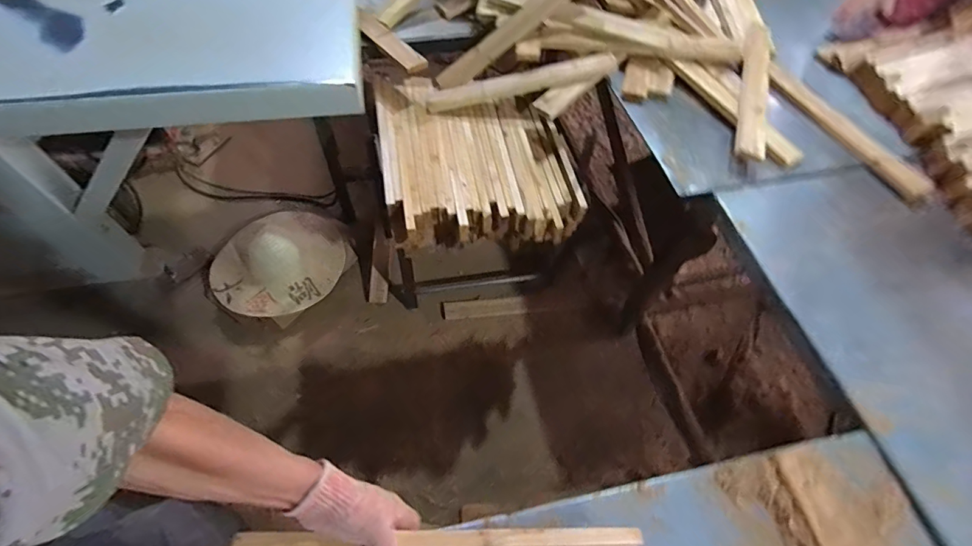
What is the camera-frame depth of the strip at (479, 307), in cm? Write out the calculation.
Edge pixels: (442, 311), (526, 305)
True size across the line of sight ≈ 28.8 cm
Size in pixels = √((526 − 442)² + (311 − 305)²) = 84 px
Focal length ≈ 450 px
Distance = focal length × true size ÷ size in pixels = 450 × 28.8 ÷ 84 = 154.3 cm
